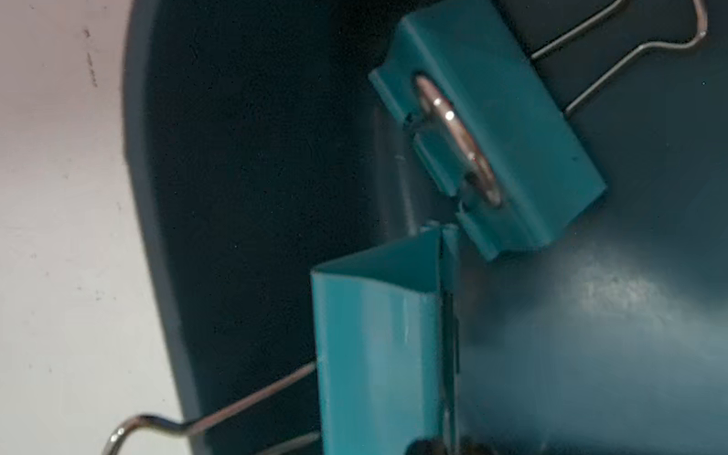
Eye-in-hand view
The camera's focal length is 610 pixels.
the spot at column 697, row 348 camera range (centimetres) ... 13.3
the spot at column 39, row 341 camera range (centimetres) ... 26.9
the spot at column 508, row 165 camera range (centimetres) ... 12.2
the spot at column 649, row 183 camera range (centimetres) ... 12.6
